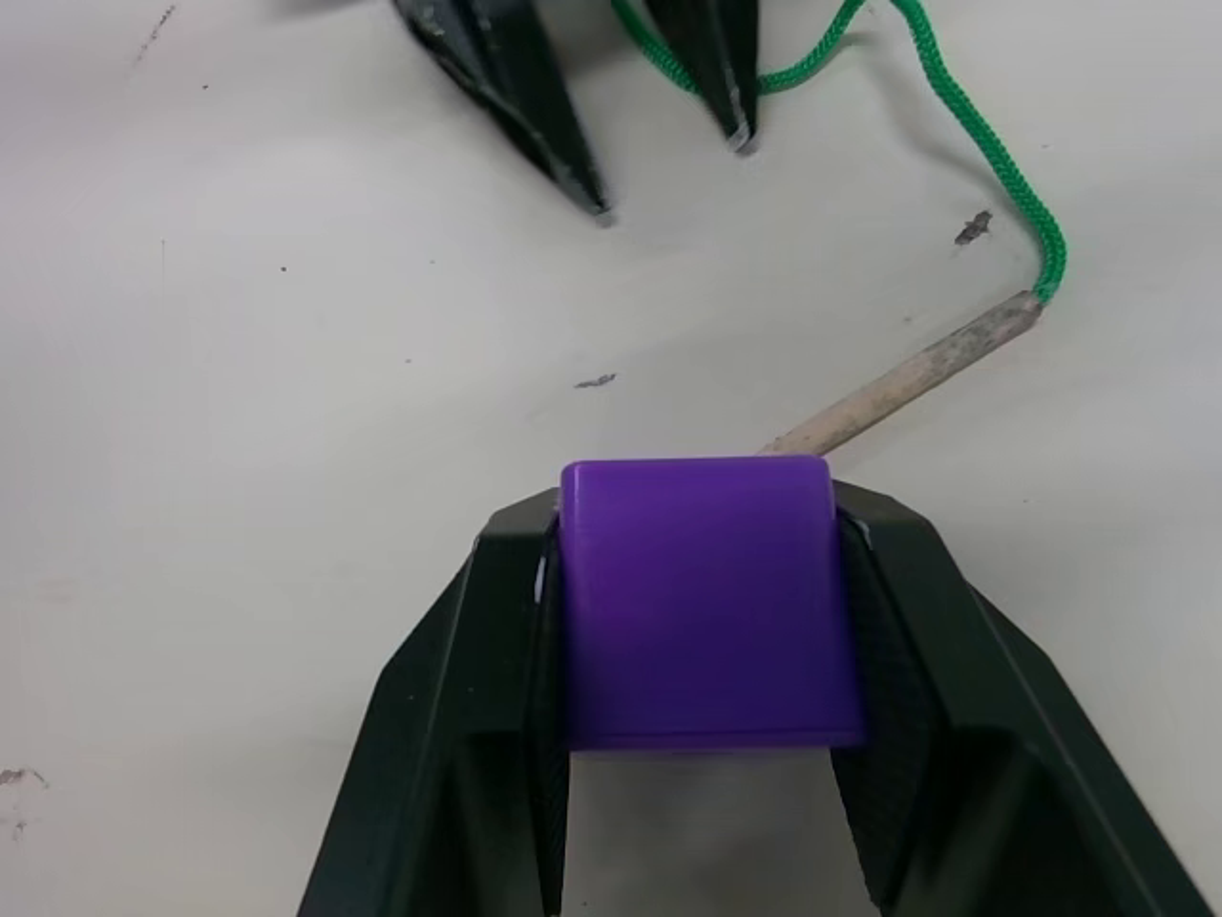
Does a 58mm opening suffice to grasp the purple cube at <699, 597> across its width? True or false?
True

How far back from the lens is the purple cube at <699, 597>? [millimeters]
Around 74mm

